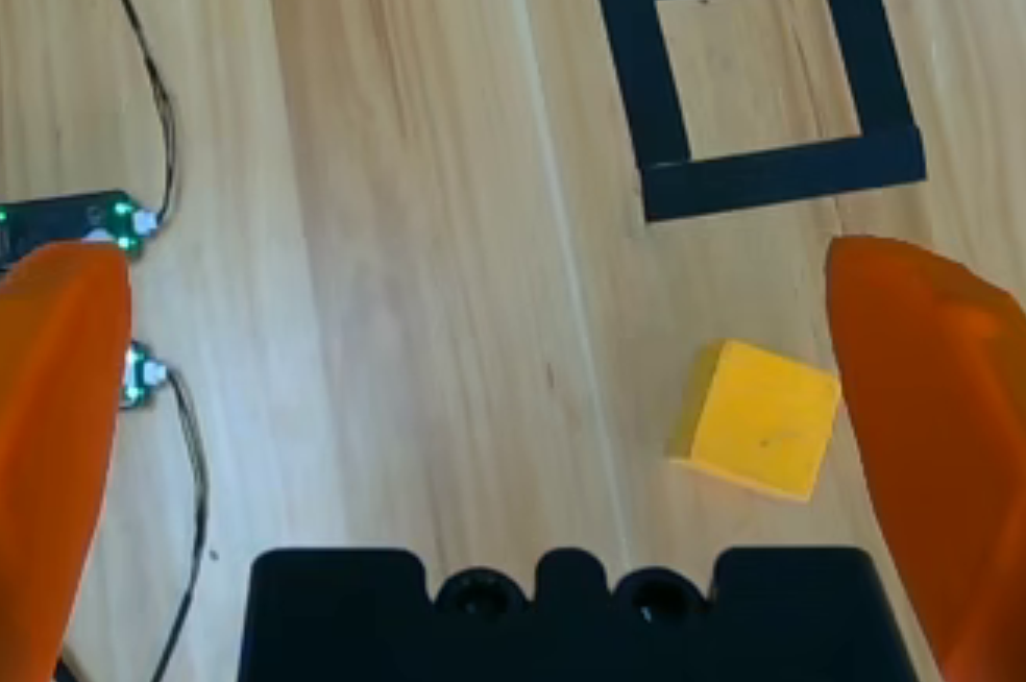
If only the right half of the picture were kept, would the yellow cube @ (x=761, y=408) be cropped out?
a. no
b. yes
a. no
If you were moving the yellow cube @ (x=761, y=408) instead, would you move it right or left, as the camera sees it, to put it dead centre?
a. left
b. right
a. left
